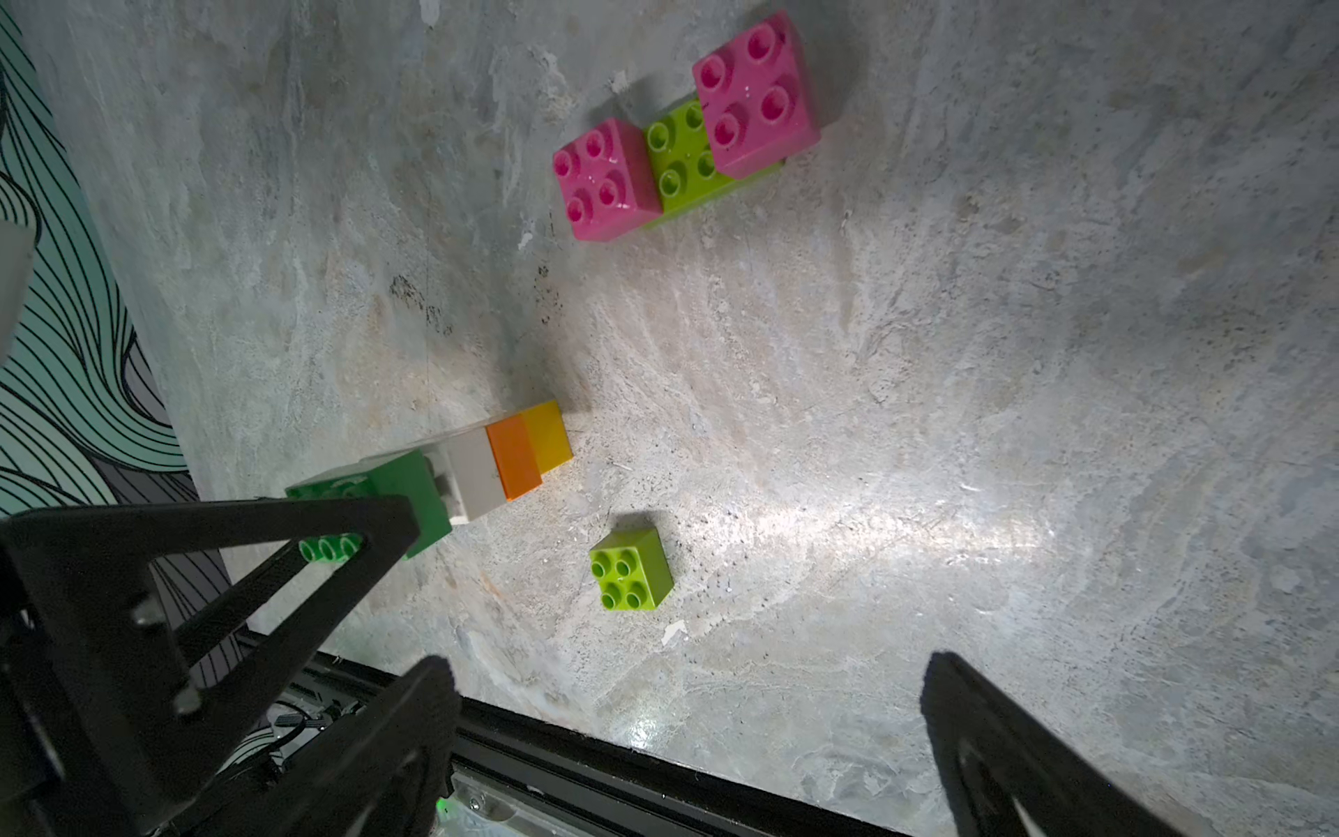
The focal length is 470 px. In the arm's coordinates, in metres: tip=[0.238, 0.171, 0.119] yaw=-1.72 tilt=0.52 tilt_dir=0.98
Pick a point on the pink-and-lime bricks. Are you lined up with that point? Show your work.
Pink-and-lime bricks: at (606, 177)
Spot straight below the gripper: (813, 477)
Gap right in the image ≈ -0.075 m
Gap up in the image ≈ 0.108 m
Image right, in the arm's axes = (cos(yaw), sin(yaw)) = (cos(-1.72), sin(-1.72)) = (-0.149, -0.989)
Image up, in the arm's axes = (-sin(yaw), cos(yaw)) = (0.989, -0.149)
Move = gap right × image right + gap up × image up = -0.075 × (-0.149, -0.989) + 0.108 × (0.989, -0.149) = (0.118, 0.058) m
Target = tip + move = (0.238, 0.171) + (0.118, 0.058) = (0.356, 0.229) m
Distance to move = √(0.118² + 0.058²) = 0.131 m
Lined up (within 0.02 m)? 0.131 ≥ 0.02, so no
